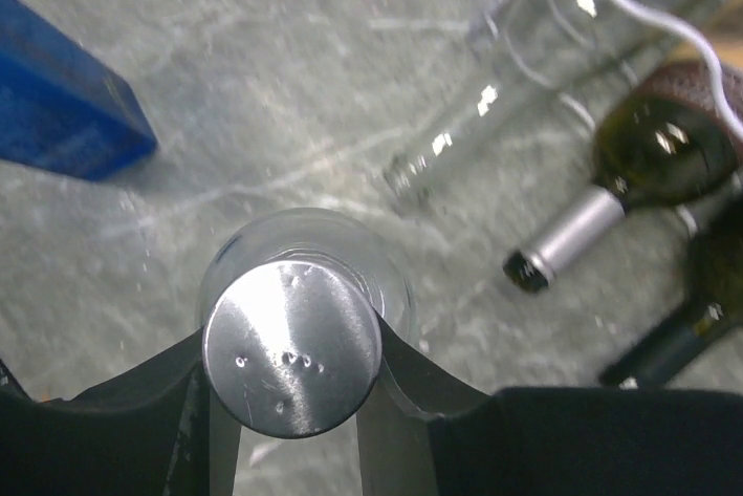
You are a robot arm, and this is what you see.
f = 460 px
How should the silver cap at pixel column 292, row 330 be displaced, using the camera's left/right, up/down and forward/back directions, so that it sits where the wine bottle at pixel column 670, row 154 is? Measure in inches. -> Right by 7.8 inches, up by 2.6 inches, forward by 6.4 inches.
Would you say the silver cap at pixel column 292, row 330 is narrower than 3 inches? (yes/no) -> Yes.
